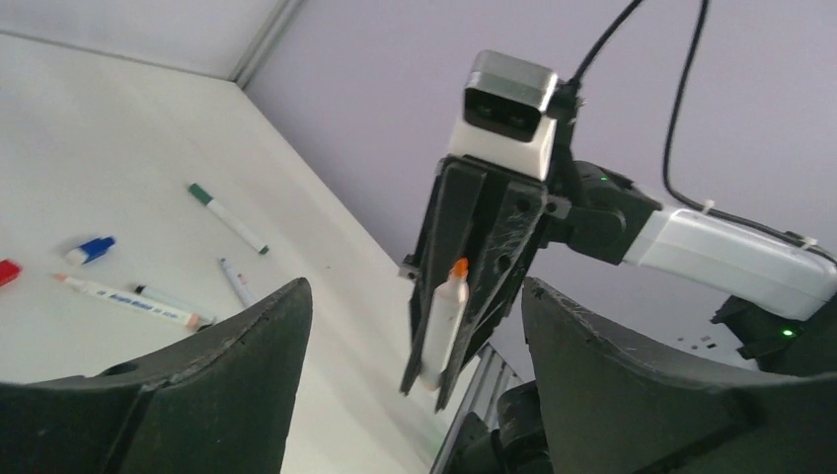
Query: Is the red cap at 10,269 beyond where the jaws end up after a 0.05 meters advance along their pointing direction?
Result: yes
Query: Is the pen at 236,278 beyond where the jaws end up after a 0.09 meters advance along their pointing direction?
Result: yes
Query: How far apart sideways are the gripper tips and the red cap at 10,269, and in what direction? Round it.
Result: left 30 centimeters
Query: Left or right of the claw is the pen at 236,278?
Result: left
